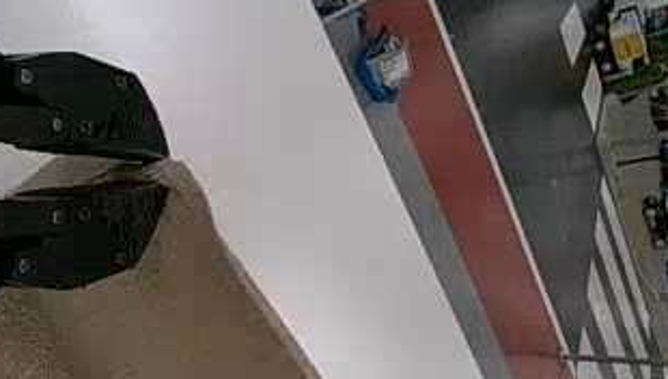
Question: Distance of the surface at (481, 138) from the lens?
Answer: Around 293.9 cm.

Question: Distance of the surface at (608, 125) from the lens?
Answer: Around 665.5 cm.

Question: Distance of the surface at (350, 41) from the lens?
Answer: Around 195.8 cm.

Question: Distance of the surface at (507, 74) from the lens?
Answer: Around 364.3 cm.

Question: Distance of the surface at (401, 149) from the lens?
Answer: Around 212.6 cm.

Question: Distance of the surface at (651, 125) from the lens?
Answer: Around 760.1 cm.

